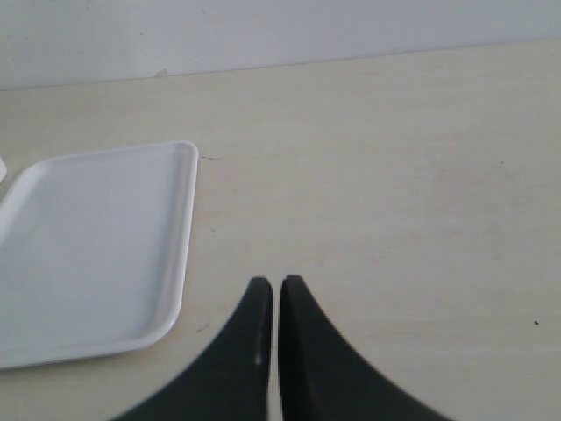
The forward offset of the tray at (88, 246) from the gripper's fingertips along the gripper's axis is 245mm.
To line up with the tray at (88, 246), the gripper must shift left.
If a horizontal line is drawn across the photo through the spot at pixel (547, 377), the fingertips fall above it.
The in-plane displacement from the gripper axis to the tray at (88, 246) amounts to 165mm left and 109mm down.
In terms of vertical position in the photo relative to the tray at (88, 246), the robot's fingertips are further down.
